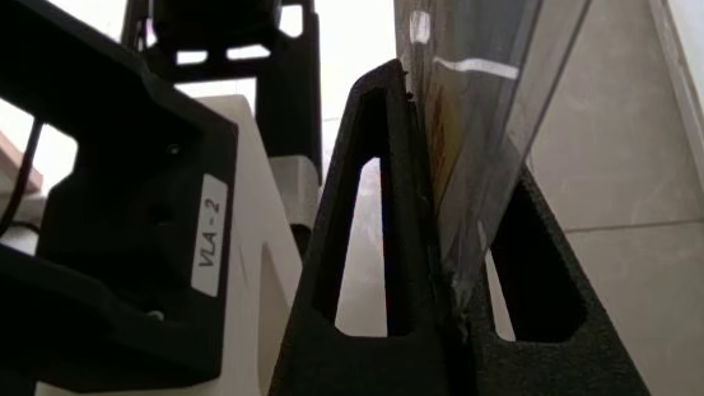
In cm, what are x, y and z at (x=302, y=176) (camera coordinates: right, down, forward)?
(-3.1, -1.5, 52.5)

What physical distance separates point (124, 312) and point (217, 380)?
3.6cm

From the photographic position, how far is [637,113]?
157.6cm

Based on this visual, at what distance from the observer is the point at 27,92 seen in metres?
0.24

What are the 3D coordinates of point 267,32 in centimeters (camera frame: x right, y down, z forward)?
(-6.1, -12.1, 59.1)

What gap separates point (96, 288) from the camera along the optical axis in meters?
0.21

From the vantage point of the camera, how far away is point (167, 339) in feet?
0.74

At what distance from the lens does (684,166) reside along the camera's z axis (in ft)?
4.92

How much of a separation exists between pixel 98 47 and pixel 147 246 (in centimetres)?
5.8

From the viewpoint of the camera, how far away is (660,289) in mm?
1403

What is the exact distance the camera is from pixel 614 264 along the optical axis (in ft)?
4.73

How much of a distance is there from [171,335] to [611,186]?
138.7 cm

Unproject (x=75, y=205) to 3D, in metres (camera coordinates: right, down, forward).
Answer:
(-0.083, 0.002, 0.248)

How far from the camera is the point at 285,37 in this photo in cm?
59.6

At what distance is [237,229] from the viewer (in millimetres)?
267
